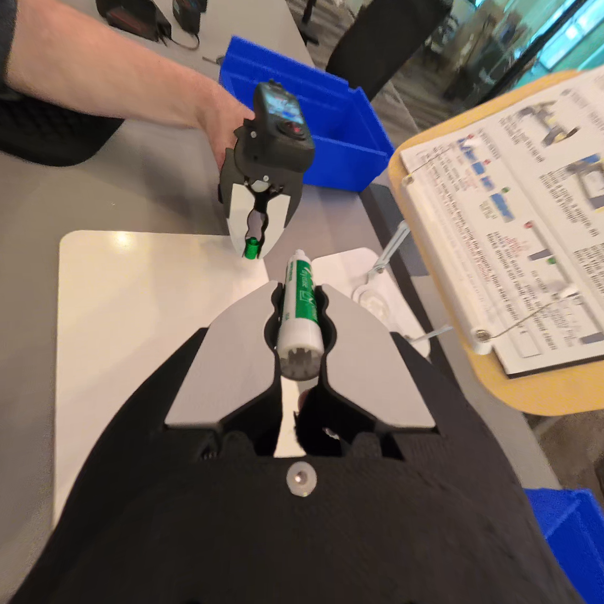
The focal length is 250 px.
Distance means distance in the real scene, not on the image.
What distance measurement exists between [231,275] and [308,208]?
0.217m

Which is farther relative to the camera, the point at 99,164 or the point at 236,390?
the point at 99,164

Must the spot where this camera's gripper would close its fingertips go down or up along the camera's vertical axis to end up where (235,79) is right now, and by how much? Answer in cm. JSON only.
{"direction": "up", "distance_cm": 39.6}

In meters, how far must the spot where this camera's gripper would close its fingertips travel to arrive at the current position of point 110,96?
0.348

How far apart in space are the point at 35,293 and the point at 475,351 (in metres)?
0.434

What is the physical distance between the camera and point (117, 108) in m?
0.301

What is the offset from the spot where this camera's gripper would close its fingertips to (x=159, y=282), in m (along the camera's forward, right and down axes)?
(0.158, -0.169, -0.015)

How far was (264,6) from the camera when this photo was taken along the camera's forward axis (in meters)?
0.947

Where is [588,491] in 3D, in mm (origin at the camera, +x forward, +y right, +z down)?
(319, 361, 238)

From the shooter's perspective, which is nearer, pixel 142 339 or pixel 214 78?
pixel 142 339

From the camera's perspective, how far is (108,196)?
0.320 meters

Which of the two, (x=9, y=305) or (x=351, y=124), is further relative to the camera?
(x=351, y=124)

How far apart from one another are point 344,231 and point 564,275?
12.65 inches

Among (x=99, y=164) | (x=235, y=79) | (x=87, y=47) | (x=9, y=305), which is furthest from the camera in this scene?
(x=235, y=79)

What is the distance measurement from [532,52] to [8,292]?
205.0 cm

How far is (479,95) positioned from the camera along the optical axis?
3.975m

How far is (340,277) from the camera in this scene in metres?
0.430

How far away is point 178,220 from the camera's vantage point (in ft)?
1.143

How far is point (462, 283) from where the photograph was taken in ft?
0.838

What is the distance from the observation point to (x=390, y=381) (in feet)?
0.246

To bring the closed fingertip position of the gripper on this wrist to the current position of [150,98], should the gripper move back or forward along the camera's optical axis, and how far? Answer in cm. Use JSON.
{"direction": "forward", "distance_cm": 15.0}

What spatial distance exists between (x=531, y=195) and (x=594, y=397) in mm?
198

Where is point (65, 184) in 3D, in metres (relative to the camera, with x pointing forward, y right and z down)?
(0.304, -0.284, -0.141)

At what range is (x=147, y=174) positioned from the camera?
358 mm

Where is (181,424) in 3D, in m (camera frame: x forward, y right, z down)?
(0.063, -0.030, 0.030)

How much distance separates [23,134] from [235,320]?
40.4cm

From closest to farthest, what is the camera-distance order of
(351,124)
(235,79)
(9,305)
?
(9,305), (235,79), (351,124)
